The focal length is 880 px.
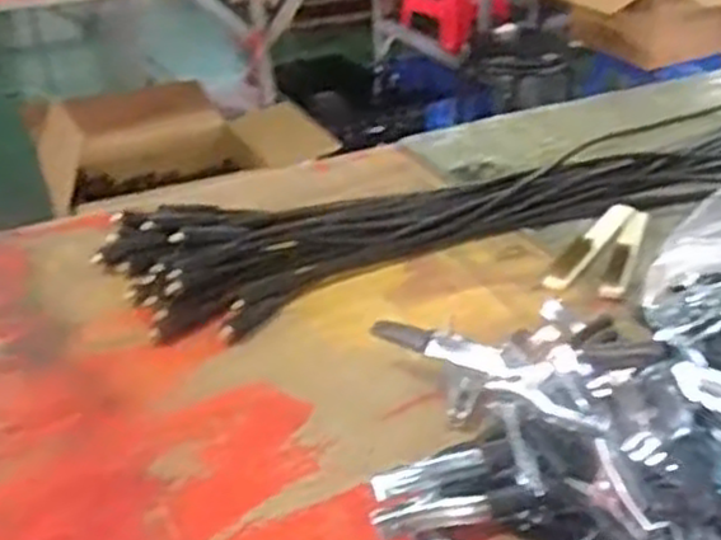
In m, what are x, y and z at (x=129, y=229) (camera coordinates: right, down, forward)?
(-0.257, -0.040, 1.072)

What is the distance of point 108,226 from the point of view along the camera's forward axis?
1.12m

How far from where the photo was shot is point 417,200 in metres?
1.14

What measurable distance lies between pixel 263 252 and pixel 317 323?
0.402 ft

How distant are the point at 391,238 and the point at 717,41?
6.639 ft

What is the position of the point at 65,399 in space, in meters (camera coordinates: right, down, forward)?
(-0.269, 0.124, 0.854)

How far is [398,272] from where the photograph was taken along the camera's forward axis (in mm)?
1012

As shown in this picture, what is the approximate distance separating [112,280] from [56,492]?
1.048 ft

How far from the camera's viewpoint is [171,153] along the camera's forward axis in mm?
2433

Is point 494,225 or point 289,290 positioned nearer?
point 289,290

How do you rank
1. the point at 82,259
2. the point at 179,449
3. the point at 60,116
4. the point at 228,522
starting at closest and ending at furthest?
the point at 228,522
the point at 179,449
the point at 82,259
the point at 60,116

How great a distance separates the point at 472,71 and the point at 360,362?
2.03 metres

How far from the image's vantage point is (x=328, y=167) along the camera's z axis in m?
1.33

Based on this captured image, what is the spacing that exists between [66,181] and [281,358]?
1.32 meters

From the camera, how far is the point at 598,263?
101.5 cm

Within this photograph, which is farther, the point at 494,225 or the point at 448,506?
the point at 494,225

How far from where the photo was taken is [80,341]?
93.8 cm

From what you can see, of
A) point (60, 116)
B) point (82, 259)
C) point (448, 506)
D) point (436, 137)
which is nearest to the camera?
point (448, 506)

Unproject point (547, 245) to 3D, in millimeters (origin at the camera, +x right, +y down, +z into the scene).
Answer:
(234, -29, 1089)

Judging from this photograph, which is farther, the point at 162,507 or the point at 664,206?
the point at 664,206

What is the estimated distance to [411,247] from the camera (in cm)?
105.8

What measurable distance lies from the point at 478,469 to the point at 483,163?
70.6cm

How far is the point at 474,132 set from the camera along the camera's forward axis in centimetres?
136.2
